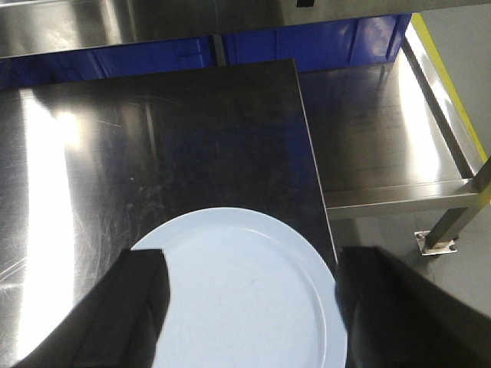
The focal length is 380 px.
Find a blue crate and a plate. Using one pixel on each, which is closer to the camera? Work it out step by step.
Blue crate: at (340, 44), depth ≈ 94.2 cm
Plate: at (253, 304), depth ≈ 29.7 cm
Compare the depths: 29.7 < 94.2
Closer: plate
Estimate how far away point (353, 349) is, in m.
0.097
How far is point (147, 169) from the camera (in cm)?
38.5
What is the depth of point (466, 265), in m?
1.027
